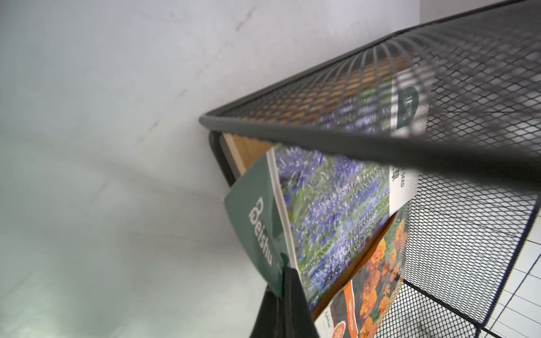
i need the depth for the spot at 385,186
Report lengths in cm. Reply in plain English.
The spot at 385,186 appears at a camera distance of 14.2cm.

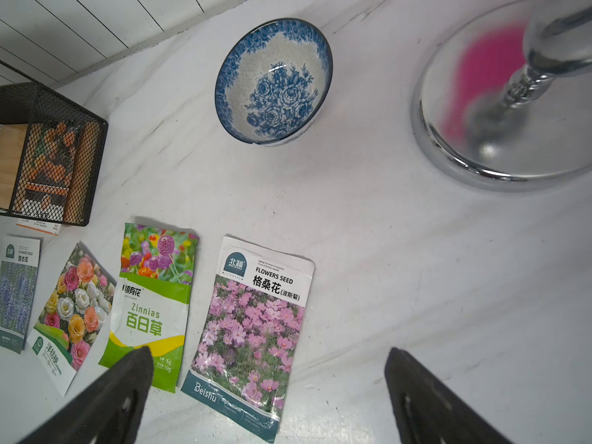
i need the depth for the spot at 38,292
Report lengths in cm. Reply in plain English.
The spot at 38,292 appears at a camera distance of 37.1cm.

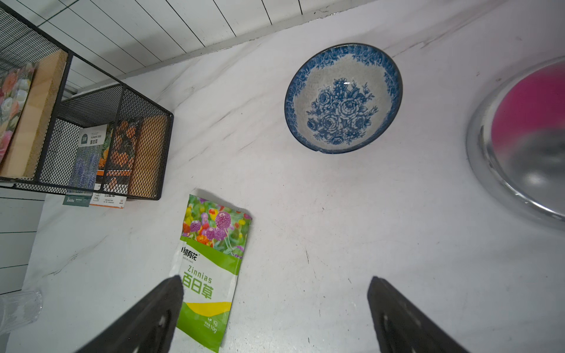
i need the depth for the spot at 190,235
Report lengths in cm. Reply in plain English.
The spot at 190,235 appears at a camera distance of 31.5cm.

